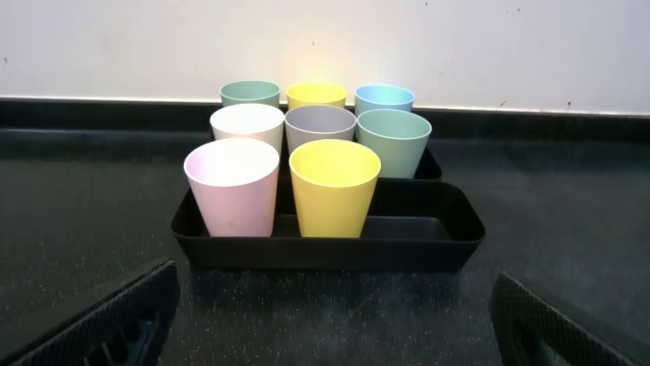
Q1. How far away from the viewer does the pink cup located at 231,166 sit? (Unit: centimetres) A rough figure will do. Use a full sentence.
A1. The pink cup located at 231,166 has a depth from the camera of 29 cm.

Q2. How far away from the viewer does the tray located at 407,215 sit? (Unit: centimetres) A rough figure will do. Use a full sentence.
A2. The tray located at 407,215 has a depth from the camera of 34 cm.

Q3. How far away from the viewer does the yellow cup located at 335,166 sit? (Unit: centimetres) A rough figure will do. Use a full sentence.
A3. The yellow cup located at 335,166 has a depth from the camera of 30 cm.

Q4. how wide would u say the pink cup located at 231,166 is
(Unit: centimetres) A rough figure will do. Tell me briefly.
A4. The pink cup located at 231,166 is roughly 6 cm across.

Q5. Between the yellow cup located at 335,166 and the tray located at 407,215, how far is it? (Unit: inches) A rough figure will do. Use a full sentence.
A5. The distance from the tray located at 407,215 to the yellow cup located at 335,166 is 4 in.

